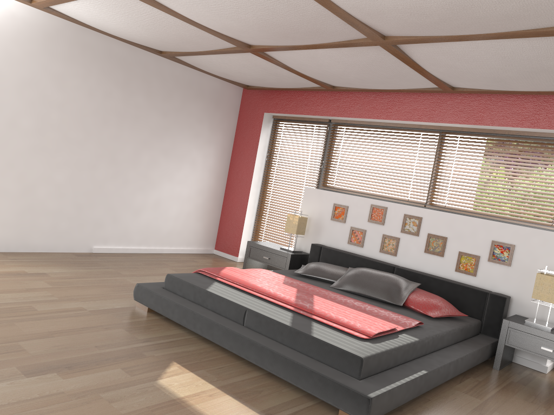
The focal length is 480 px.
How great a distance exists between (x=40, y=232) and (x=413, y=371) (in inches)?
159

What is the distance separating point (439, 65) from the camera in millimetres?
3844

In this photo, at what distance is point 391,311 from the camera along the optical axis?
3764 millimetres

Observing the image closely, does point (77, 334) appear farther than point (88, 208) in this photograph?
No

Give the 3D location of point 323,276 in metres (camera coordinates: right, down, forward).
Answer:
(0.46, 0.67, 4.69)

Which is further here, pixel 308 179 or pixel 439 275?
pixel 308 179

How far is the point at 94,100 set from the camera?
528 cm

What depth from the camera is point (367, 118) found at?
5536 mm

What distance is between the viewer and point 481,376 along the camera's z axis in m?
3.71

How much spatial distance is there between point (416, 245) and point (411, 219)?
279 millimetres

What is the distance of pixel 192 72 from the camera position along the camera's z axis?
6.20 m

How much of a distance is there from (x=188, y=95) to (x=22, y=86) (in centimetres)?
202

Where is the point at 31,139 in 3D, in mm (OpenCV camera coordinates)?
(-2487, -687, 4853)

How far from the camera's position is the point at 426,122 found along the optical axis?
5078 mm

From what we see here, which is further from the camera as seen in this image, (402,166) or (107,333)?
(402,166)

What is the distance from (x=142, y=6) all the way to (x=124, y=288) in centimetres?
241

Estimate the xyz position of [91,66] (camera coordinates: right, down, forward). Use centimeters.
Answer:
(-201, -152, 519)

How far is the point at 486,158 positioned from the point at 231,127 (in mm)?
3489

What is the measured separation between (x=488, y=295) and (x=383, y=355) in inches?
74.4

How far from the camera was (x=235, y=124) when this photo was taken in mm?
6897

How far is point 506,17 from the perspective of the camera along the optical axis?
273 centimetres

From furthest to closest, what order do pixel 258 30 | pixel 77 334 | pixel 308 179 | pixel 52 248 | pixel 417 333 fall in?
pixel 308 179, pixel 52 248, pixel 258 30, pixel 417 333, pixel 77 334

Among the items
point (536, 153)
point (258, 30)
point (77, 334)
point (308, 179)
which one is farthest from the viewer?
point (308, 179)
